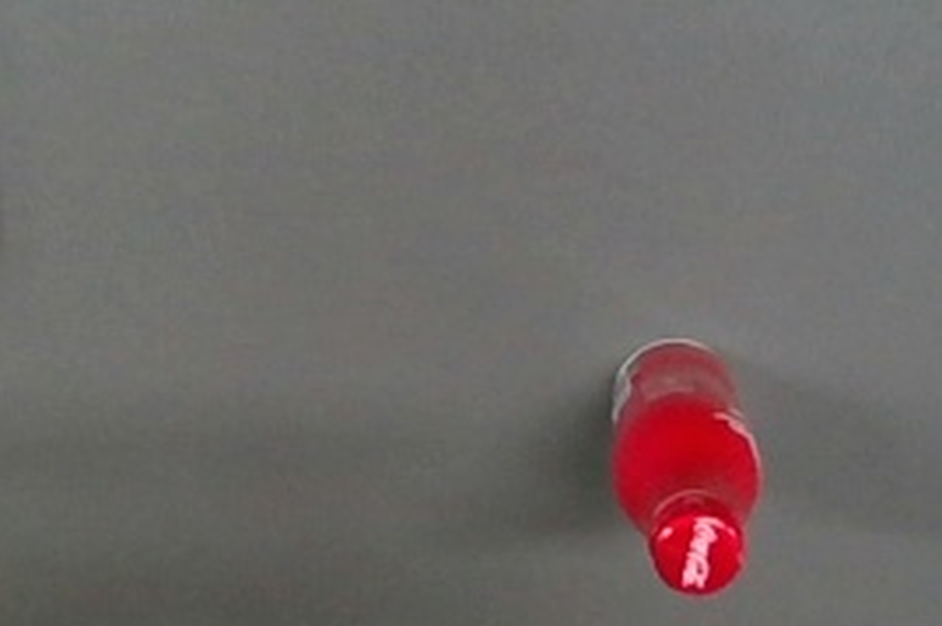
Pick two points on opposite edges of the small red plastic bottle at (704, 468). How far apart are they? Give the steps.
True size ~ 5.0 cm
Endpoints: (614, 468), (761, 468)
Apparent size = 761 - 614 = 147 px
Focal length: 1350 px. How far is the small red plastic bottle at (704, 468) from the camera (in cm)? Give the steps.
Distance = focal length * true size / apparent size = 1350 * 5.0 / 147 = 45.9 cm
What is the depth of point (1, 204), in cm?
58.1
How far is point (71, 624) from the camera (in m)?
0.632
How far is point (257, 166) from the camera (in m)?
0.570
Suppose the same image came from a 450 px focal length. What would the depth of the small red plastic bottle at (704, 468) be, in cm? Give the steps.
Distance = focal length * true size / apparent size = 450 * 5.0 / 147 = 15.3 cm
